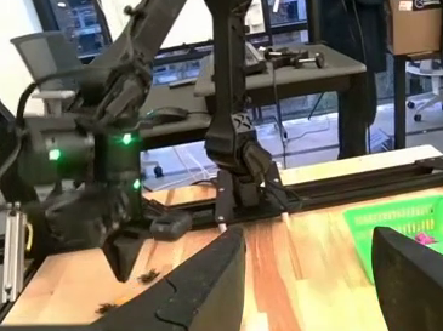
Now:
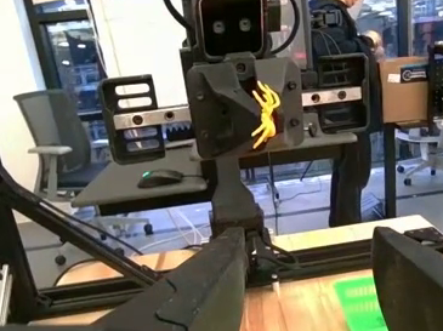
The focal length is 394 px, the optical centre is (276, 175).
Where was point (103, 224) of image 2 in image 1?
hidden
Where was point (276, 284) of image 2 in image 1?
[285, 214]
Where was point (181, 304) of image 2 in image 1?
on the gripper
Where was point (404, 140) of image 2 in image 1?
[415, 74]
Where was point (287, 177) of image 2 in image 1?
[294, 116]
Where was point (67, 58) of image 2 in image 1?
[62, 0]
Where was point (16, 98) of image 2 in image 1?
[13, 42]
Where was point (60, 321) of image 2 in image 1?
[75, 257]
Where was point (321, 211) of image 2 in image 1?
[330, 149]
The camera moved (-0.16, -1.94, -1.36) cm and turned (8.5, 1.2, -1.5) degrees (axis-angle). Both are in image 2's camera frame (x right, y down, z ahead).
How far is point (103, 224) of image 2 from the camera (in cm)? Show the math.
In image 1: hidden, so can't triangulate
Depth ≈ 291.6 cm
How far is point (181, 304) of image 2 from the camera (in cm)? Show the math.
In image 1: it moves with the camera, so can't triangulate
Depth ≈ 6.3 cm
